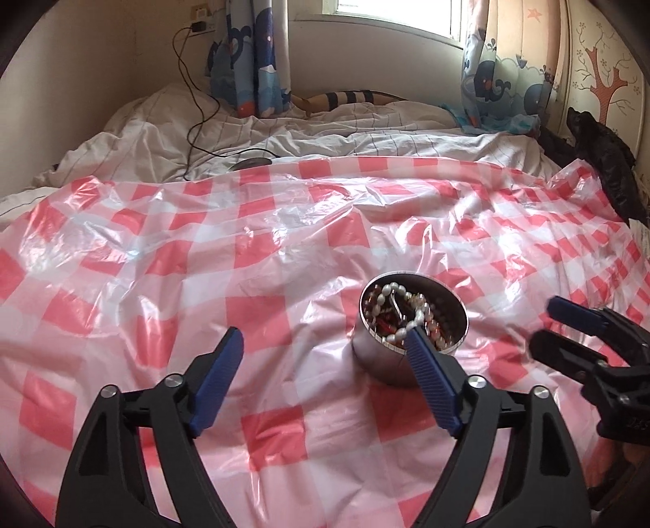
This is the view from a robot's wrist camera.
**Looking at this photo, is the surface at (508, 302) or the surface at (124, 202) farther from where the picture was taken? Format: JSON**
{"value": "surface at (124, 202)"}

**distance from camera to the surface at (475, 198) (mm)? Format: JSON**
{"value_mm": 422}

**So how far away from us is the surface at (443, 166) in this picture (mm)? Format: JSON**
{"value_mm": 456}

**How far is the surface at (133, 174) from where the picture was taken (mm)? Format: JSON**
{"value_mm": 409}

**From where this photo was taken, how far away is the surface at (368, 411) (mm)? Format: JSON**
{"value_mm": 169}

